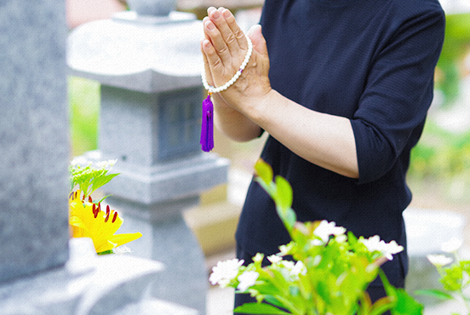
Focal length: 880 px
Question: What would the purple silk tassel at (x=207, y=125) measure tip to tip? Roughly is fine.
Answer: 0.1 metres.

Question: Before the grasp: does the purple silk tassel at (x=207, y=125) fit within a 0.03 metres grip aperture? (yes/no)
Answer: Yes.

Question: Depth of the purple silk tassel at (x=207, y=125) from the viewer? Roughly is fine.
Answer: 1.5 metres.

